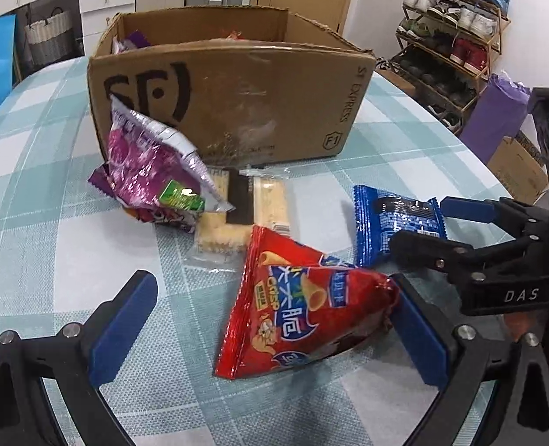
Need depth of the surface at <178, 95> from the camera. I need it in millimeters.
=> 179 millimeters.
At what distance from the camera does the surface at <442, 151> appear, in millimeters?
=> 385 millimeters.
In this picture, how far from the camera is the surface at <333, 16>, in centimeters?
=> 260.2 centimeters.
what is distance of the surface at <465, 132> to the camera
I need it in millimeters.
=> 1477 millimeters.
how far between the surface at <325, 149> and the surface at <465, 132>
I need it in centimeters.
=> 183.4 centimeters.
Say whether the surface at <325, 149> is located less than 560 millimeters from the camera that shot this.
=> Yes.
